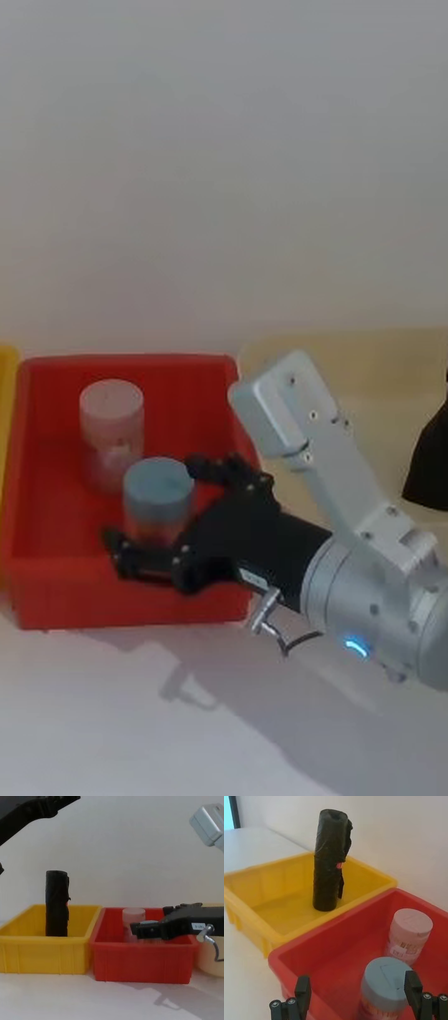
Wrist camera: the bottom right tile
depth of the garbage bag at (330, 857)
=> Approximately 33.8 centimeters.
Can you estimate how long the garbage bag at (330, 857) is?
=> Roughly 16.1 centimeters.
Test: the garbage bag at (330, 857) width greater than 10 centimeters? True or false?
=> false
